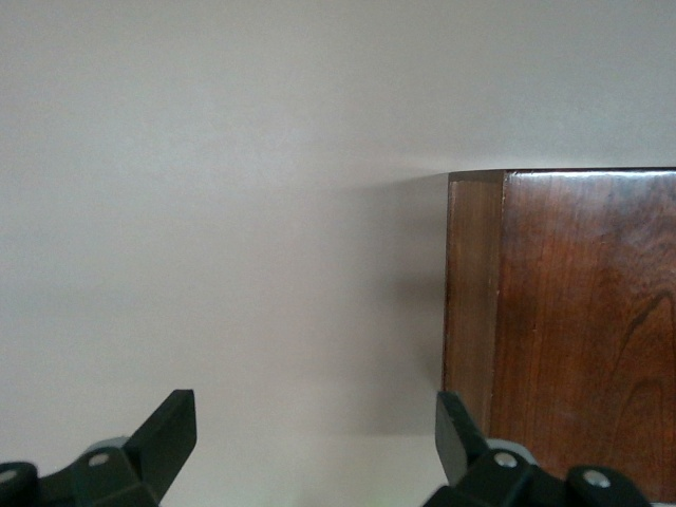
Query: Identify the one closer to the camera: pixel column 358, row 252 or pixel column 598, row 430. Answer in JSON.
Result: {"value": "pixel column 598, row 430"}
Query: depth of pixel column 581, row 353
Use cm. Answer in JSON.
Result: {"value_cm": 39.5}
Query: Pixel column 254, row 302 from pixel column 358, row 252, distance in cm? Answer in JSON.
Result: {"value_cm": 17.5}
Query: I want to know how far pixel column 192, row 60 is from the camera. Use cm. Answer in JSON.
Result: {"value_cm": 55.6}
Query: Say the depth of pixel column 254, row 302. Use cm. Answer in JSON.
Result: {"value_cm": 61.8}
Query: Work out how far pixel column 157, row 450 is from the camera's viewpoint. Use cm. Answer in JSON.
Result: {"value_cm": 12.1}
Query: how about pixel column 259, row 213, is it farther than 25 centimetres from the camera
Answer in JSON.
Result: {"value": true}
